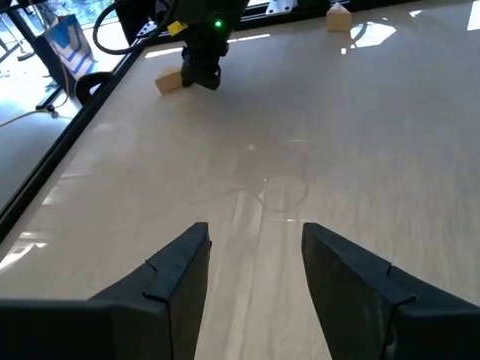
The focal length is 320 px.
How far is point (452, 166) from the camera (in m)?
0.316
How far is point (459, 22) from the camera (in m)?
0.467
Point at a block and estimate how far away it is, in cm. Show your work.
Location: (339, 15)
Opposite edges: (326, 17), (351, 17)
Span in the image = 351 - 326 = 25 px
Real span ~ 3.9 cm
Depth = focal length * real span / span in the image = 320 * 3.9 / 25 = 49.9 cm
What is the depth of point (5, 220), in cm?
43.5
